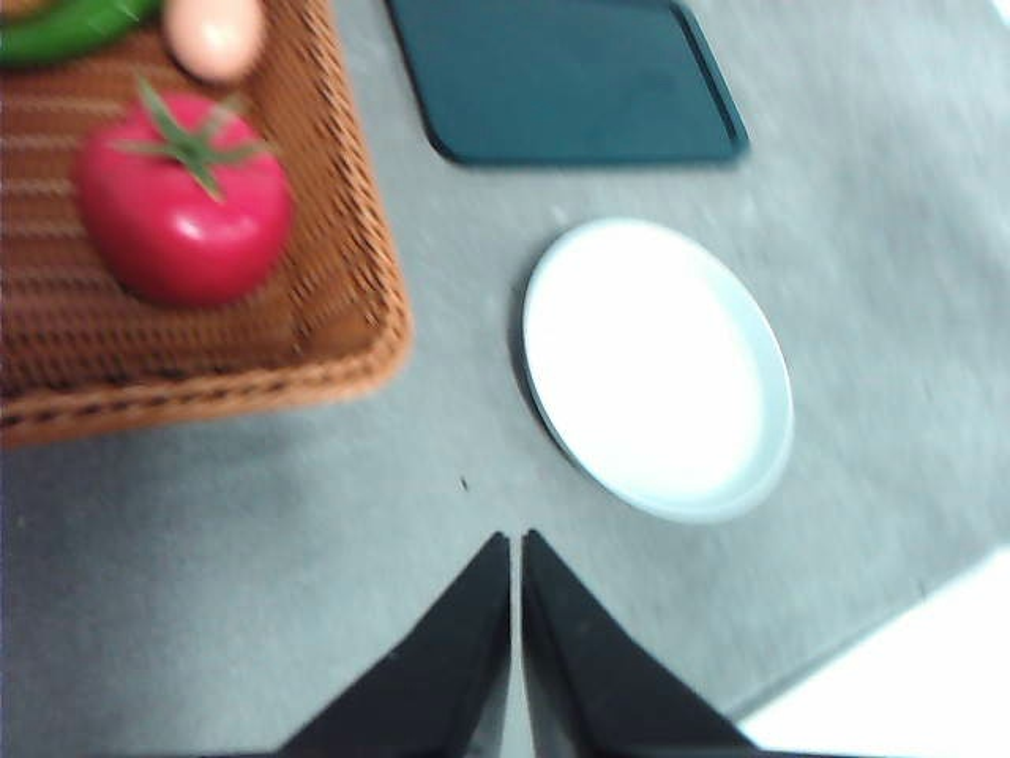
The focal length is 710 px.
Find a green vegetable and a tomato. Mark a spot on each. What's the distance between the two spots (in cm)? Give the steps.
Green vegetable: at (63, 24), depth ≈ 31.6 cm
Tomato: at (182, 196), depth ≈ 25.9 cm
Difference across the image ≈ 12.1 cm
Depth difference = 31.6 - 25.9 = 5.7 cm
Total distance = sqrt(difference across the image^2 + depth difference^2) = sqrt(12.1^2 + 5.7^2) = 13.4 cm
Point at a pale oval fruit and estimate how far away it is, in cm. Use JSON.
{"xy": [213, 32], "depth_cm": 33.7}
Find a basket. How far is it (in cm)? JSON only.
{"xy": [340, 316], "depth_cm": 31.7}
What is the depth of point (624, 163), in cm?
48.8
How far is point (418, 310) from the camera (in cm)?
38.0
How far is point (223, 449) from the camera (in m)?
0.312
